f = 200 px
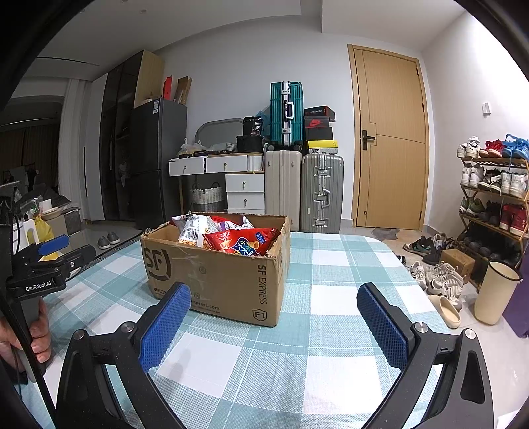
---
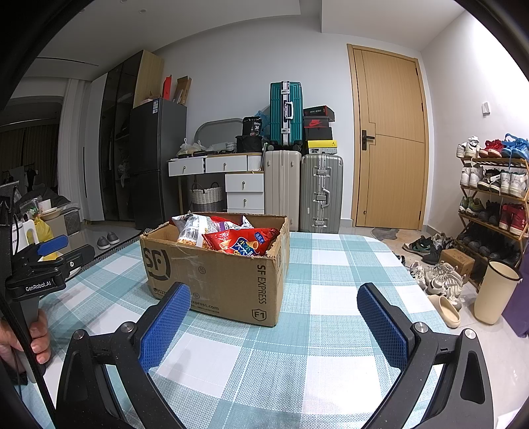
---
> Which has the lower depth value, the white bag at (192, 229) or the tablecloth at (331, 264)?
the white bag
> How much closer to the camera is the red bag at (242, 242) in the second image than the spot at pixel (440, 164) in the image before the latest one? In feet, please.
5.3 feet
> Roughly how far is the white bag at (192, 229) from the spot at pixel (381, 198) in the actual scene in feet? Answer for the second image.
8.2 feet
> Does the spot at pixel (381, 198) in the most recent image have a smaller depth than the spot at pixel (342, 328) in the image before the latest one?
no
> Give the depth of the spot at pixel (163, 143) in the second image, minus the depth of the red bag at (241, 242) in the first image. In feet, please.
5.4 feet
